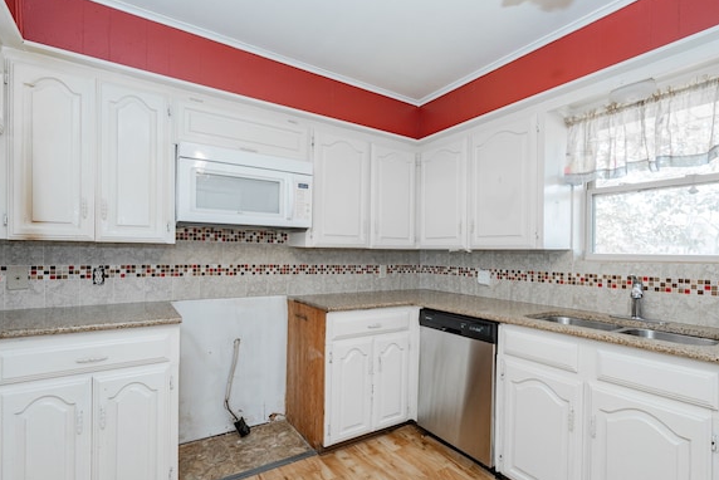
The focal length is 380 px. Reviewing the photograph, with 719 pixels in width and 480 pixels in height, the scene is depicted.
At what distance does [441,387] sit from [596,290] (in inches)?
43.0

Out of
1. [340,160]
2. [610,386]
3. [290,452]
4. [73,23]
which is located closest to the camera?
[610,386]

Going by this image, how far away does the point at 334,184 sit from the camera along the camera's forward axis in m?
2.68

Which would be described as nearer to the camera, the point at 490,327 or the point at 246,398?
the point at 490,327

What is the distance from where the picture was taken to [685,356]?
50.6 inches

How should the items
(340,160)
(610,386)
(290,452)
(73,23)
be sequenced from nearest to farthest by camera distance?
(610,386), (73,23), (290,452), (340,160)

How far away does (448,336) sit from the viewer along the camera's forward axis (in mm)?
2301

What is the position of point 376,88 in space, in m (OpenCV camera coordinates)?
(0.14, -1.17, 2.98)

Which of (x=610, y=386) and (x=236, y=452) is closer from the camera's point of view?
(x=610, y=386)

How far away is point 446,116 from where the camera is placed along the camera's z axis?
9.64 ft

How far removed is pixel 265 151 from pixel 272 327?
3.99 ft

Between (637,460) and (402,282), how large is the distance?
7.03 ft

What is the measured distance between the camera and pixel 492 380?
2014 millimetres

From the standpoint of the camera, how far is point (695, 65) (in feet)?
5.39

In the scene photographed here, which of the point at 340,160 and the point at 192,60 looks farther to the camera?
the point at 340,160

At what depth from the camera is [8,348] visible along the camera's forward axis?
154 centimetres

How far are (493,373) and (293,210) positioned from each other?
154 cm

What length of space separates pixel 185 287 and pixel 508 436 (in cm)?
208

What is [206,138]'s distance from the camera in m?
2.22

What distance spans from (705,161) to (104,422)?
2942 mm

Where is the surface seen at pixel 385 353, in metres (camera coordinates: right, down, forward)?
(0.17, 0.75, 2.46)

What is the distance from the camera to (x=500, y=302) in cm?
257

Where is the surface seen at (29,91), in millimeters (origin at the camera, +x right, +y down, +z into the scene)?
(-1499, -676, 1815)
